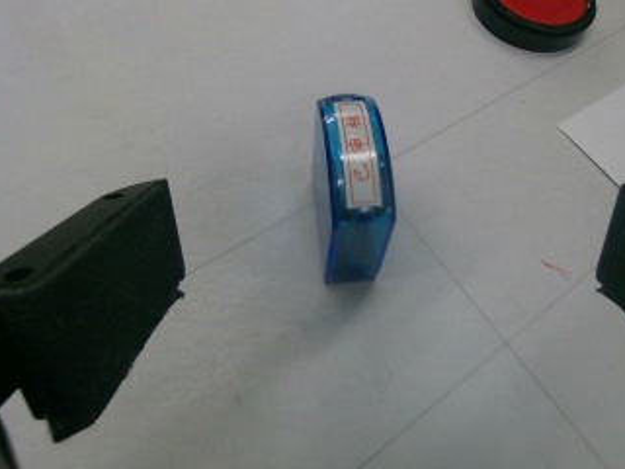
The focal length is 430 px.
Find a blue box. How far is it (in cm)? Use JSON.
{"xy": [354, 190], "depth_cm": 12.3}
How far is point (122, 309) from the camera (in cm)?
7.2
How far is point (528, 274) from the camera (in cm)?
17.7
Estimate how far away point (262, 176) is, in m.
0.18
